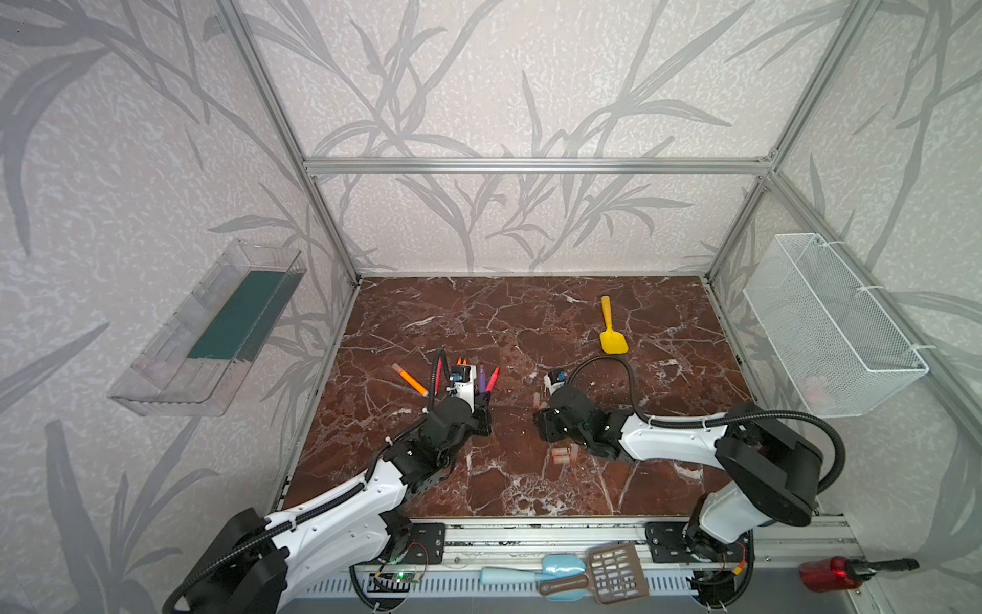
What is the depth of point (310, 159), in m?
0.958
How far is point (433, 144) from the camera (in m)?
0.941
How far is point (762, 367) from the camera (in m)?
1.044
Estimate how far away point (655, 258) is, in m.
1.249
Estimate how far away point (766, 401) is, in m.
1.006
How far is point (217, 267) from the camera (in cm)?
71.3
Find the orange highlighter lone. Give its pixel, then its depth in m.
(421, 389), 0.967 m
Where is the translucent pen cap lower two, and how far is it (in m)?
(561, 454), 0.870 m
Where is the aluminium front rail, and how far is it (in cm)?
(502, 536), 76.5 cm
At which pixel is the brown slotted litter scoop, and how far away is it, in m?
(618, 564), 0.734 m
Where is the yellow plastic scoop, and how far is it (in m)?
(612, 342), 1.061 m
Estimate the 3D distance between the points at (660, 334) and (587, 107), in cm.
63.9
